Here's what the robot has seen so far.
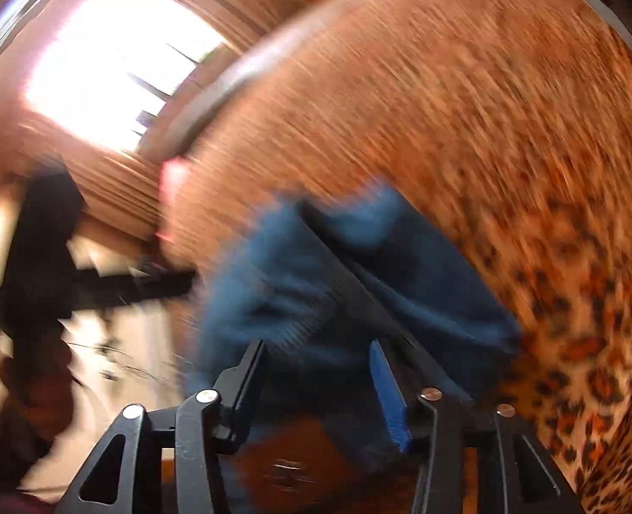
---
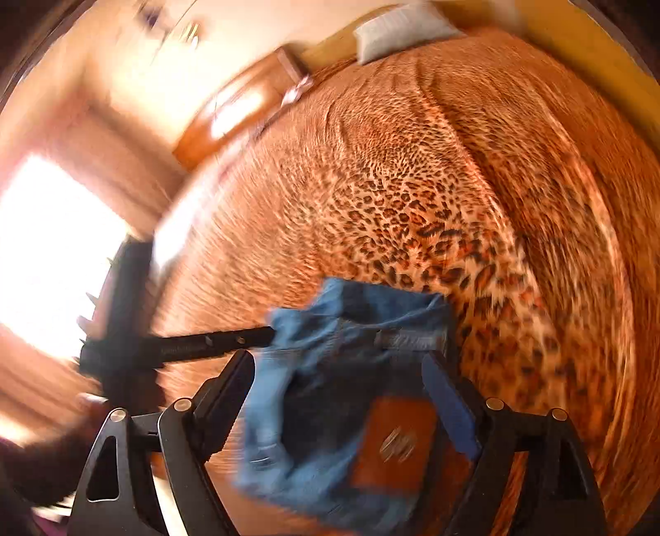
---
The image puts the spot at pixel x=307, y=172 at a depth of 51.0cm.
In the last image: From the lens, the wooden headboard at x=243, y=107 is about 154.5cm away.
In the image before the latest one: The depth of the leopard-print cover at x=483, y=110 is 17.4cm.
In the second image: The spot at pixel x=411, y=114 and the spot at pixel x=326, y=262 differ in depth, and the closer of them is the spot at pixel x=326, y=262.
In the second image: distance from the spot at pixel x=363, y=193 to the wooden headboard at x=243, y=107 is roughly 184.4cm
